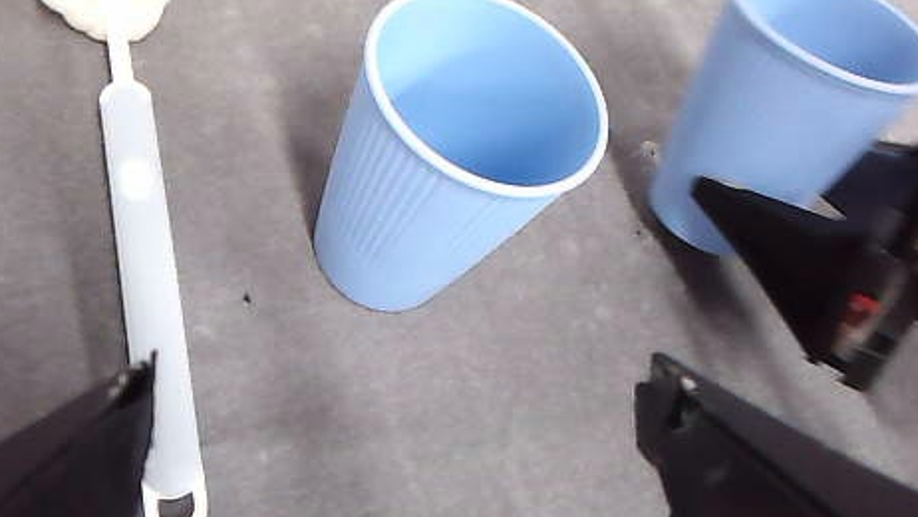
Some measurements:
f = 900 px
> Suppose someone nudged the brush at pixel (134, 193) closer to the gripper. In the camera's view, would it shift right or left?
right
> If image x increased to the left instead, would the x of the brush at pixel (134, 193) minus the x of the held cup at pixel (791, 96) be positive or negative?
positive
